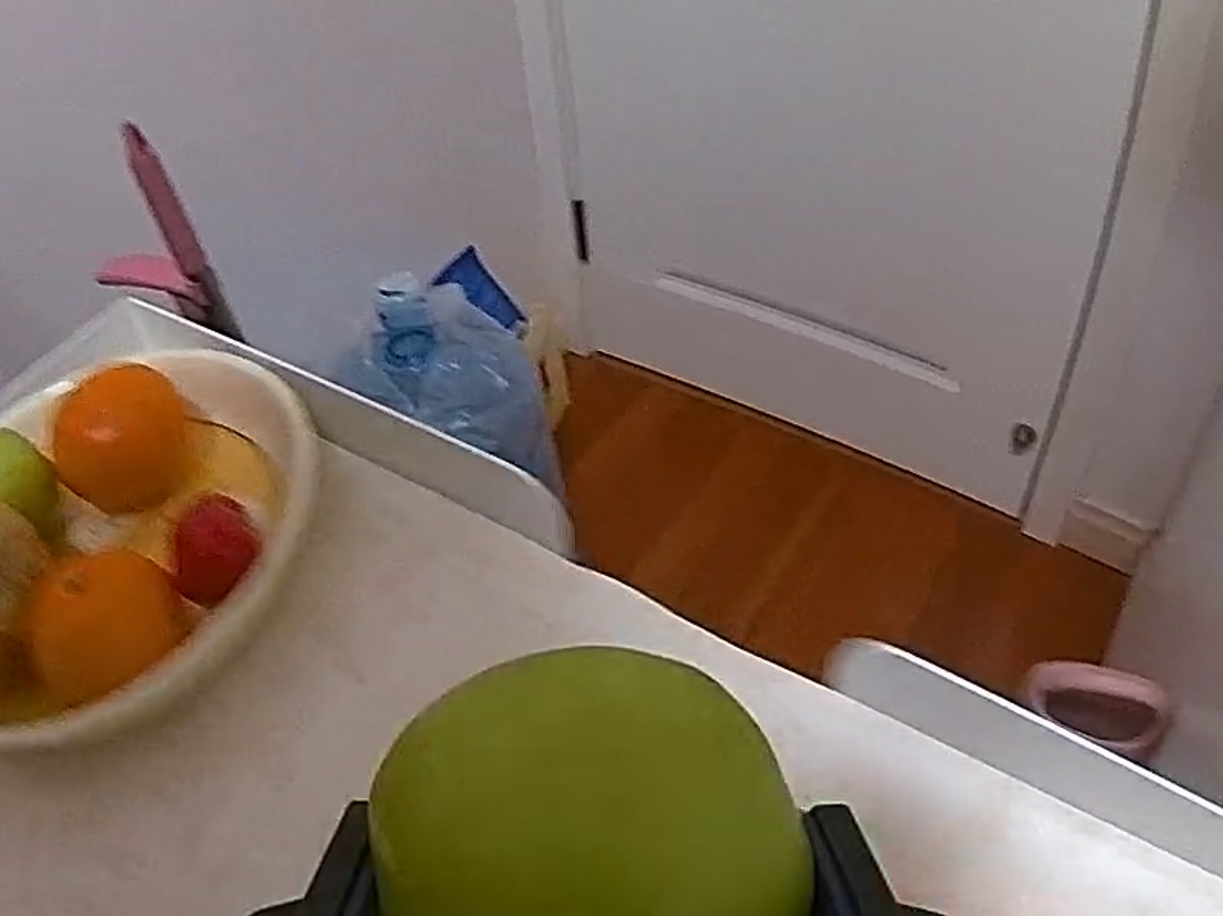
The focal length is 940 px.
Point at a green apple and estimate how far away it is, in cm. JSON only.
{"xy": [590, 864], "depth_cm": 9.3}
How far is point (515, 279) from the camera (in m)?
1.403
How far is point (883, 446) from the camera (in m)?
1.344
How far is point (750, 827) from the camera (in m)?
0.099
